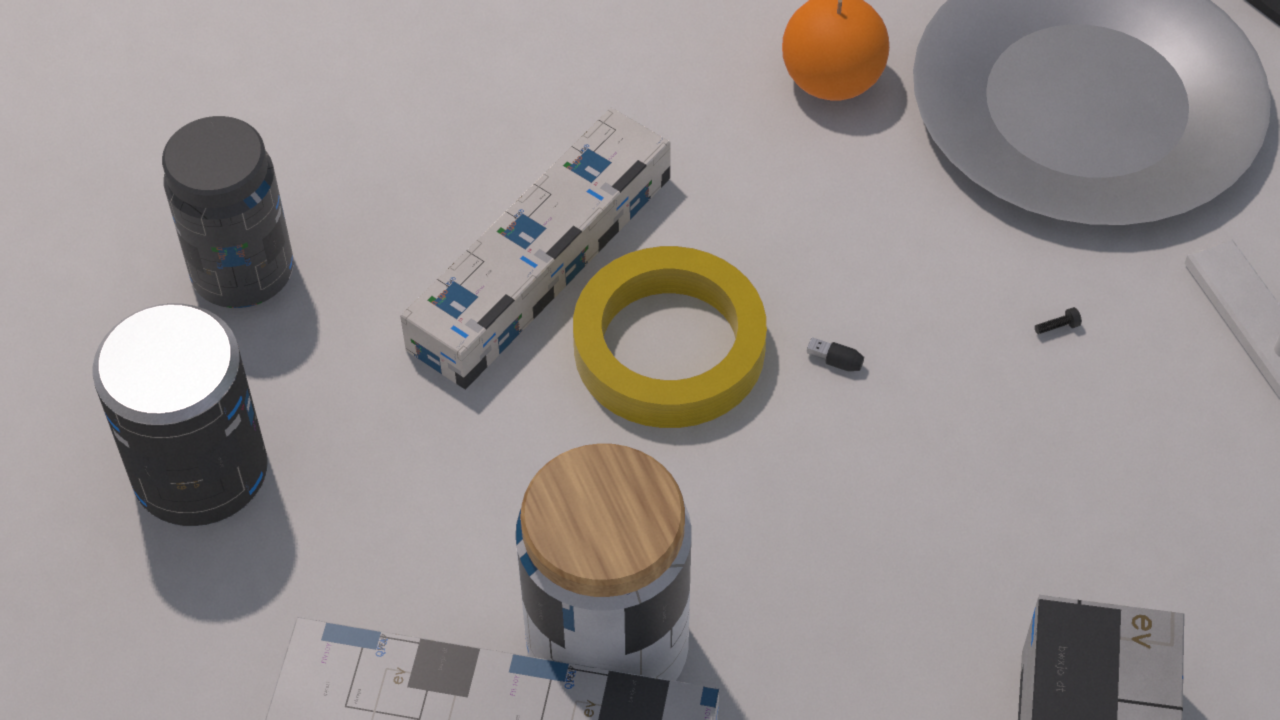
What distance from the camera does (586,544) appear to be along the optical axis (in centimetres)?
104.8

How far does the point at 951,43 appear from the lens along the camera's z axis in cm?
138.8

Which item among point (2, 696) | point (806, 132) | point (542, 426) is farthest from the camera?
point (806, 132)

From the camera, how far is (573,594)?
1051mm

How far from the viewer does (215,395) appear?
113.1cm

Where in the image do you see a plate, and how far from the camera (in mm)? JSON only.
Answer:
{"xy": [1093, 103], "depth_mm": 1373}

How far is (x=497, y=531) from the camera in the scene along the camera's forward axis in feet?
3.972

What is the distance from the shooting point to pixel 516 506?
1.219m

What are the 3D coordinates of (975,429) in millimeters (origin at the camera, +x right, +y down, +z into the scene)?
(185, 38, 1246)

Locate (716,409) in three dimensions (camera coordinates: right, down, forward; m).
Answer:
(0.042, 0.027, 1.243)

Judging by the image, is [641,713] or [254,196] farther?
[254,196]

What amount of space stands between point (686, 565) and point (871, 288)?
28.9 centimetres

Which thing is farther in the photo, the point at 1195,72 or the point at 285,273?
the point at 1195,72

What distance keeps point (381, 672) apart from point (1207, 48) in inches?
25.70

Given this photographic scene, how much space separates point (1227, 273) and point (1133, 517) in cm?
16.9

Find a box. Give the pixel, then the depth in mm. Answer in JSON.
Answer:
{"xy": [536, 248], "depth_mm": 1273}

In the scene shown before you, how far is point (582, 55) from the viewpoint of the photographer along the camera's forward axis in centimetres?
140.2

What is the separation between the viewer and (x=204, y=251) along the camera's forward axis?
4.087 ft

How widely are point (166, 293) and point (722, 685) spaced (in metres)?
0.402
